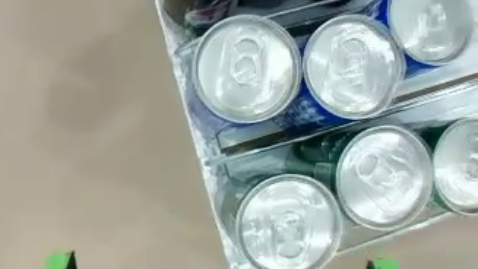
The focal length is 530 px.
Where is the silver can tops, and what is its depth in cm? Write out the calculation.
Position in the image: (351, 66)
Edges: (326, 23), (379, 111)
Apparent size = √((379 − 326)² + (111 − 23)²) = 103 px
Physical size ≈ 5.0 cm
Depth = focal length × physical size ÷ apparent size = 530 × 5.0 ÷ 103 = 25.7 cm
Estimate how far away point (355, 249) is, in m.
0.39
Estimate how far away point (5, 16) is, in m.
0.38
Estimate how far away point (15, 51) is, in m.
0.38
